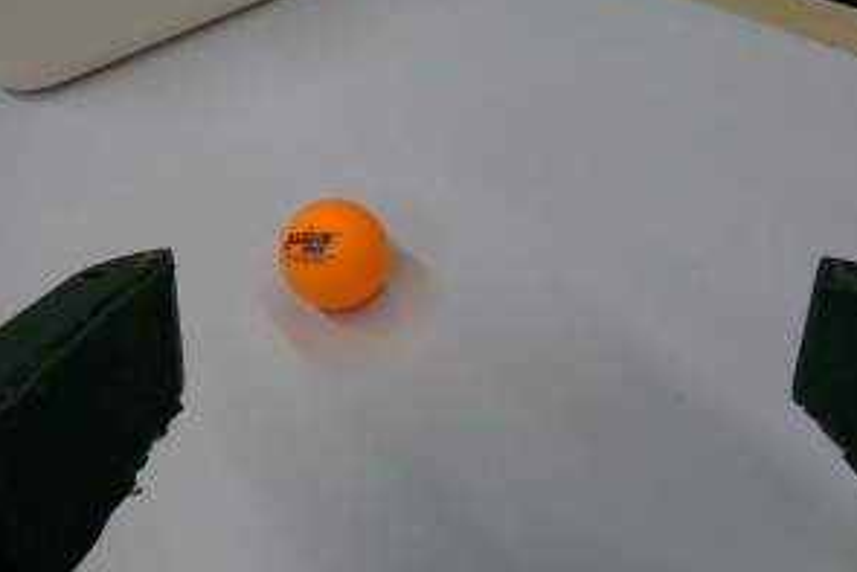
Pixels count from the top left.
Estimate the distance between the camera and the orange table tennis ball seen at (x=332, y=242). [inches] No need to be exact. 8 inches
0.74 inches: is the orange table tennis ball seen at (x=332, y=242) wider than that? yep
